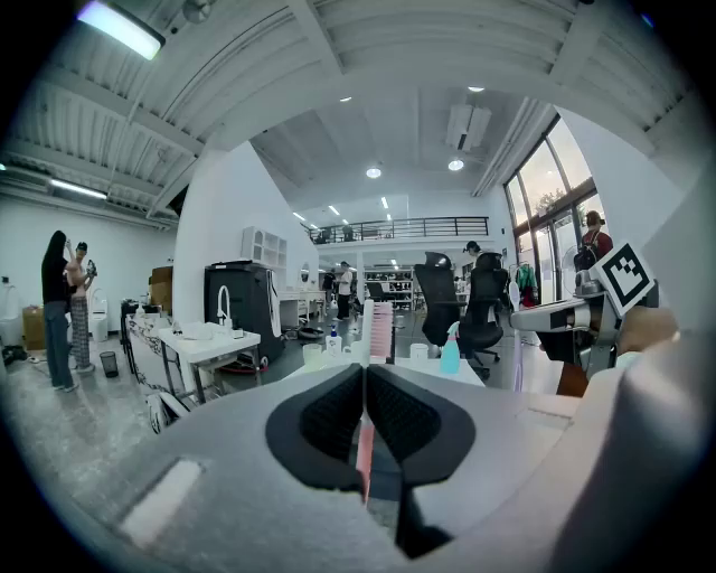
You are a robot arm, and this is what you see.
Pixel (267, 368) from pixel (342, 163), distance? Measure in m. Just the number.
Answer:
7.09
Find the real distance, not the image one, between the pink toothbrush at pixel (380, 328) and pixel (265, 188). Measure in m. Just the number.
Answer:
4.06
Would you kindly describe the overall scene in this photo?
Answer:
This is a wide fisheye view of a bright, white indoor workspace with a high ceiling and an upper level behind a railing. A dark gripper is in the foreground, with tables, black office chairs and a small sink beyond it. Several people are standing around the room, and tall windows let in light on the right.
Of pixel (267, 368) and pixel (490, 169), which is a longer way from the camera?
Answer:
pixel (490, 169)
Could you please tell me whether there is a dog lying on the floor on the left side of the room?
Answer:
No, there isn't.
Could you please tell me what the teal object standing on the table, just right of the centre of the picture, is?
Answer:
It is a spray bottle with a pale pink top.
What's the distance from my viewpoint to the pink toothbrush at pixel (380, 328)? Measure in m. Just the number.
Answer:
0.10
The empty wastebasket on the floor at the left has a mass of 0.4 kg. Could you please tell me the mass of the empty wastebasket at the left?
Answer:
It is 0.4 kg.
